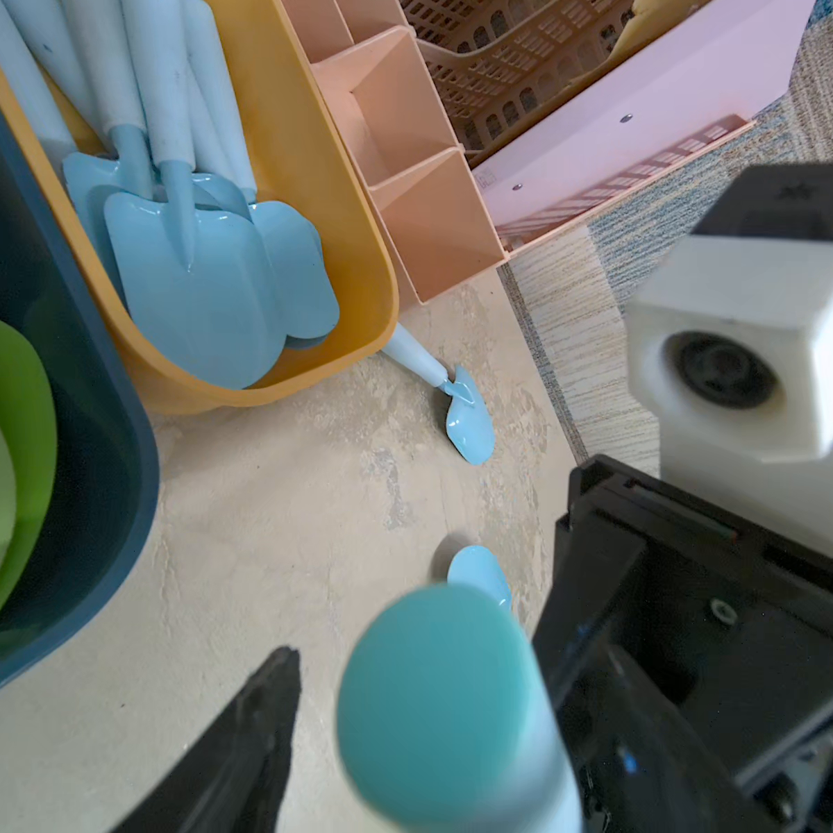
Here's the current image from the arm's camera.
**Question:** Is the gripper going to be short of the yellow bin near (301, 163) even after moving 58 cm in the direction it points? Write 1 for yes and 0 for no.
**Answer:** 0

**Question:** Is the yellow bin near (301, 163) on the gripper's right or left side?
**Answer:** Hmm, left.

